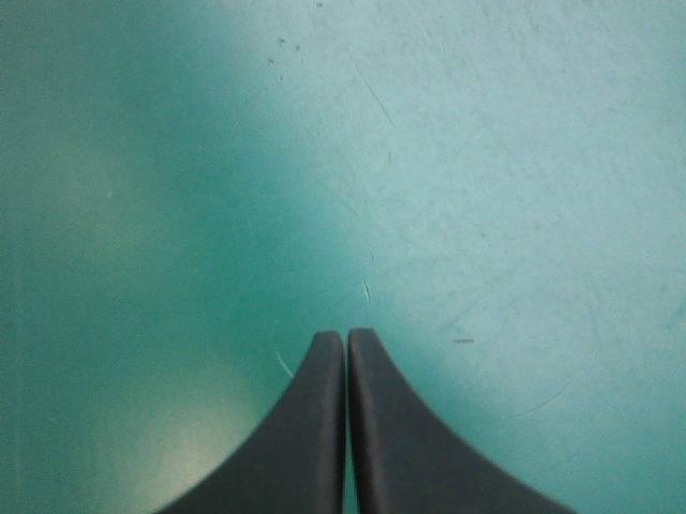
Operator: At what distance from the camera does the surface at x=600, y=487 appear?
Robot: 9.1 inches
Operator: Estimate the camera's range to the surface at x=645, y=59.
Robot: 10.8 inches
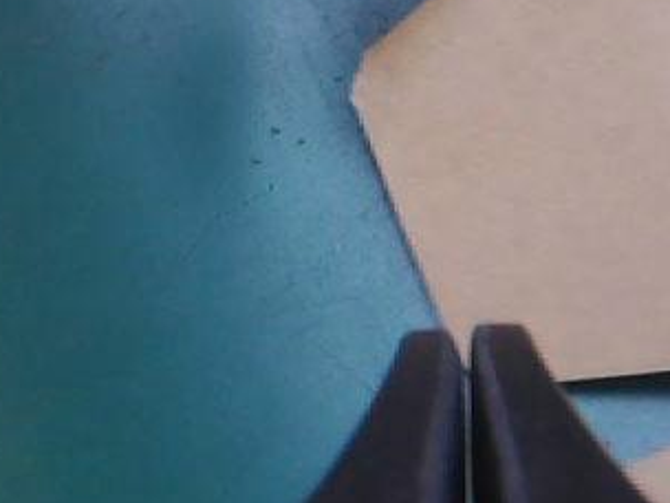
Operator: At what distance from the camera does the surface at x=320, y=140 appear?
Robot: 15.3 inches
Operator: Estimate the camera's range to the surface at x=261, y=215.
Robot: 14.9 inches
